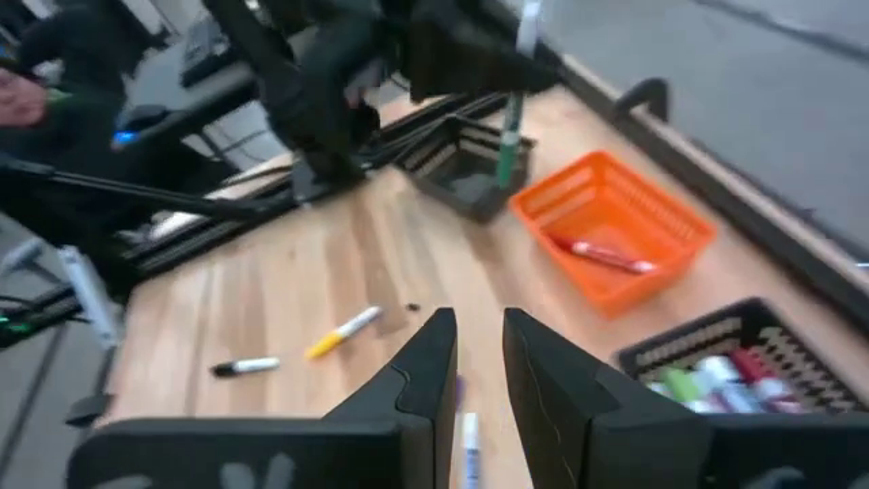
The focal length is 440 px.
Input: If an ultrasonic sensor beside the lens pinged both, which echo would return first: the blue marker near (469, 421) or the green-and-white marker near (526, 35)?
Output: the green-and-white marker
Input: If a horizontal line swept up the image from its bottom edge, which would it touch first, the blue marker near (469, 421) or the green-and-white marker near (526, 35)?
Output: the blue marker
